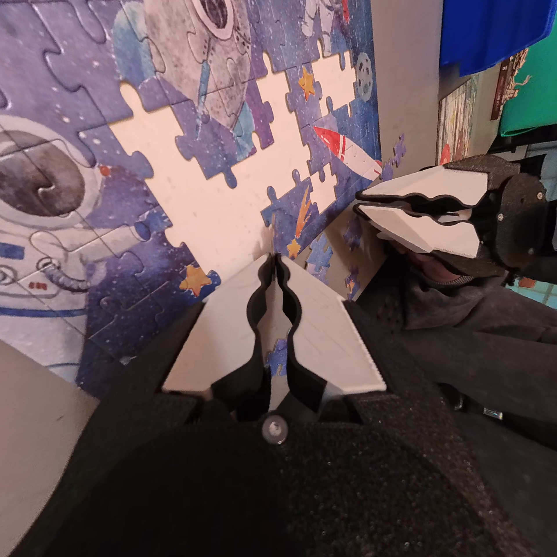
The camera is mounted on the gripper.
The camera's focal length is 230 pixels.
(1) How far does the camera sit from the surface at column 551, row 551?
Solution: ~7.1 inches.
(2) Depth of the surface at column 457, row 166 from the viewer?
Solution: ~6.7 inches.
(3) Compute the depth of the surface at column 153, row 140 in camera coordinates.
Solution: ~3.9 inches.
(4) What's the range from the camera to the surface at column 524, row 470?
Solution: ~8.7 inches.
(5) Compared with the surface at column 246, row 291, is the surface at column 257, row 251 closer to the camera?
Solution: No.
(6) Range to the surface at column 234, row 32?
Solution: ~4.5 inches.
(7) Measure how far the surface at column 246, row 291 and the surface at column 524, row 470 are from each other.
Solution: ~12.8 inches.
